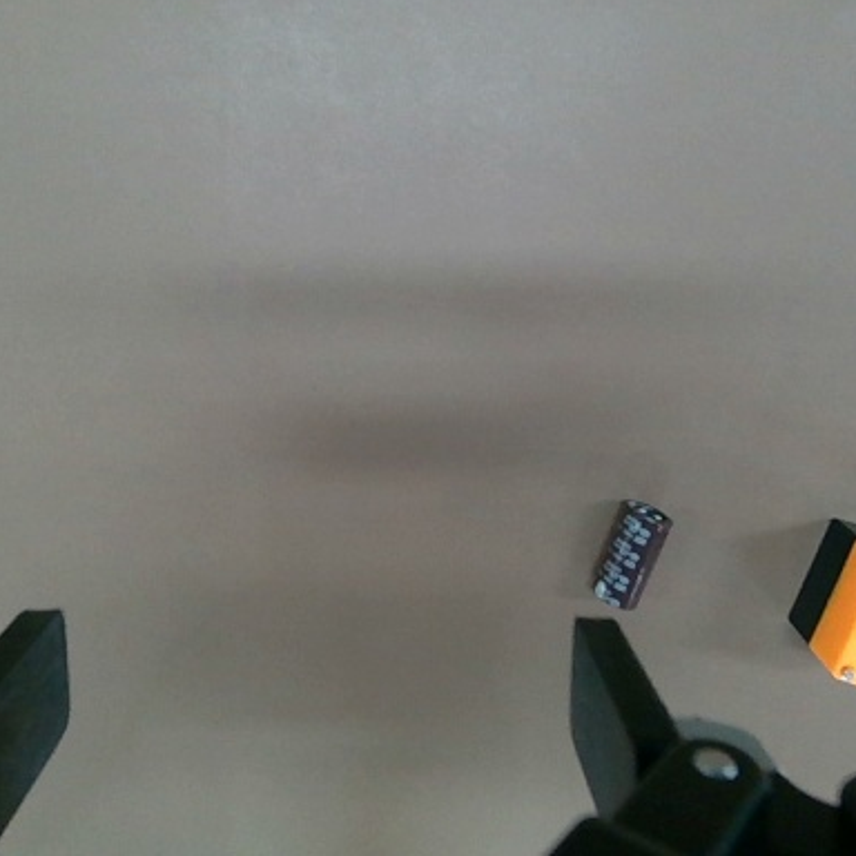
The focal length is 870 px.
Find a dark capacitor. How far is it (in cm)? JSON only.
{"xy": [638, 531], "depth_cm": 52.5}
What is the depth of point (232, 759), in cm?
59.1
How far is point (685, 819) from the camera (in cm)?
9.6
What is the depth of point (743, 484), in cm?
54.3
